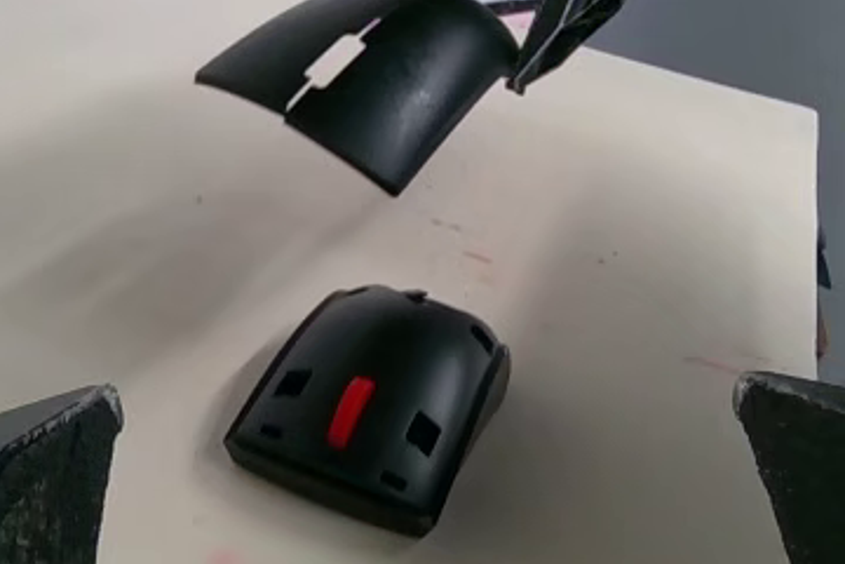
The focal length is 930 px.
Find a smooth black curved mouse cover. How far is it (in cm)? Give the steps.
Pixel: (360, 419)
Edges: (281, 351), (466, 449)
Apparent size = √((466 − 281)² + (449 − 351)²) = 209 px
Actual size ≈ 5.6 cm
Distance = focal length × actual size / apparent size = 930 × 5.6 / 209 = 24.9 cm
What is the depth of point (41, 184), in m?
0.359
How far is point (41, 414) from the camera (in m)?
0.086
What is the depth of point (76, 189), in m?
0.360
